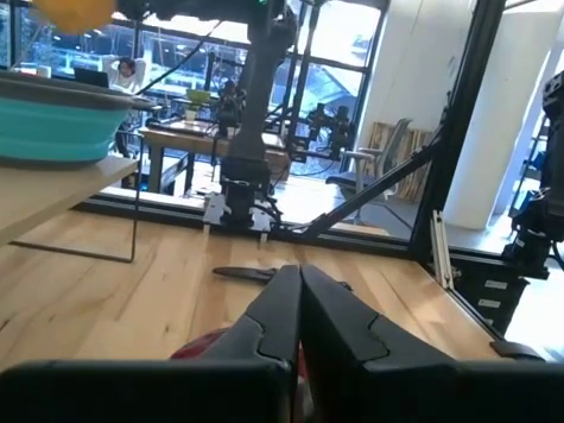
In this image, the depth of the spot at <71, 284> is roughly 45.8cm.
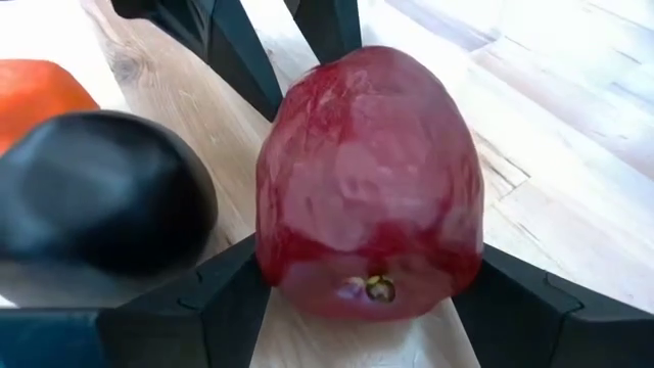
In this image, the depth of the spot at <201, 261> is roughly 11.7cm.
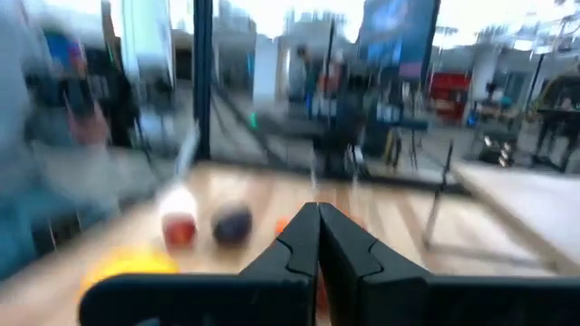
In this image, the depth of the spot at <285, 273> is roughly 5.8cm.
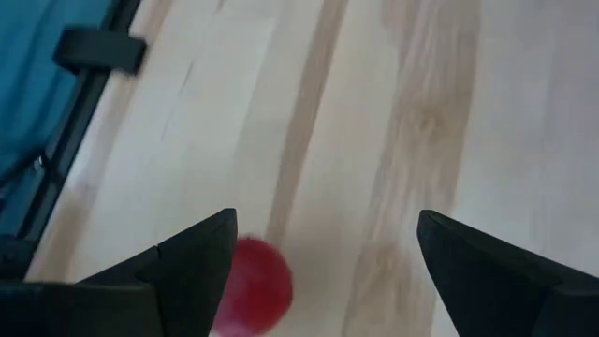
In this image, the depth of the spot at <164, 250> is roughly 7.2cm.
